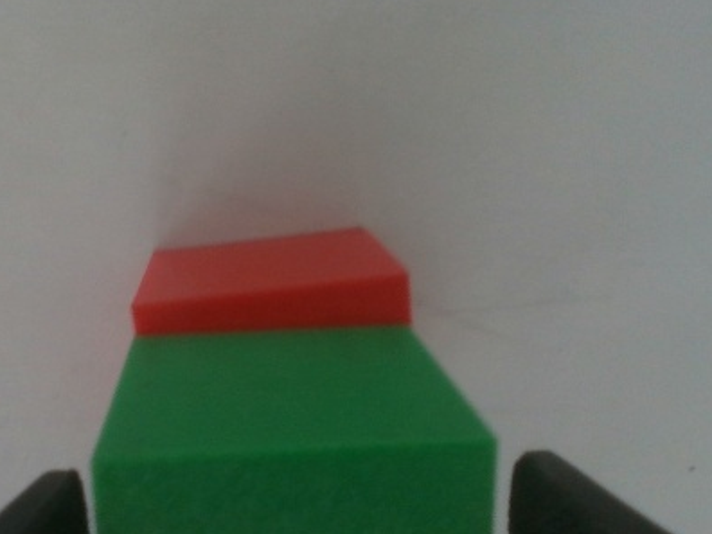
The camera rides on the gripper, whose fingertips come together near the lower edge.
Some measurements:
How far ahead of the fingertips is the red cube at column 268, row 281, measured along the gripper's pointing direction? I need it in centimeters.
approx. 5.1 cm
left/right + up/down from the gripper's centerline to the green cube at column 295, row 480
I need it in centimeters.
0.2 cm to the left, then 2.0 cm up
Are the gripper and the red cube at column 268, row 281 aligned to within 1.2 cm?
no
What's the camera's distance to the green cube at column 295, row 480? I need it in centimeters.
approx. 9.6 cm
